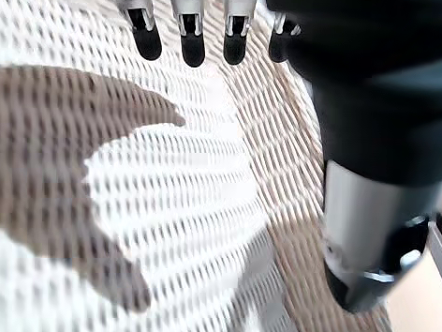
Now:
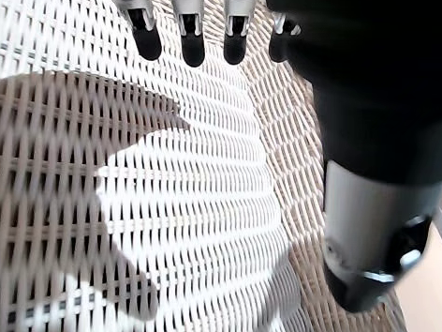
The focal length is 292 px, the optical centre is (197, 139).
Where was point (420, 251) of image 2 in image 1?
on the gripper
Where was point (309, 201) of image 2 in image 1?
[294, 204]
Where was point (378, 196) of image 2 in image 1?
on the gripper
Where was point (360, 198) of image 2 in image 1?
on the gripper
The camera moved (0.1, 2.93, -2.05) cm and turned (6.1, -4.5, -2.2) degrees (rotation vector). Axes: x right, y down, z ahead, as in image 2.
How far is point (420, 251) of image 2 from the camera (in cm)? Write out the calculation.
Same point in image 1: it moves with the camera, so can't triangulate
Depth: about 7.1 cm
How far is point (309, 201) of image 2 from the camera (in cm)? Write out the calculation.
Same point in image 1: (294, 204)
Lens distortion: small
Corrected for the turn = (294, 204) rotated by (-6.1, 4.5, 2.2) degrees = (320, 245)
Parallax in y = 245 - 201 = 44 px
Pixels from centre = 245 - 139 = 106 px
Depth = (focal length * move down - pixels from centre * move ahead) / parallax = (292 * 2.93 - 106 * (-2.05)) / 44 = (855.56 - (-217.3)) / 44 = 1072.86 / 44 = 24.4 cm
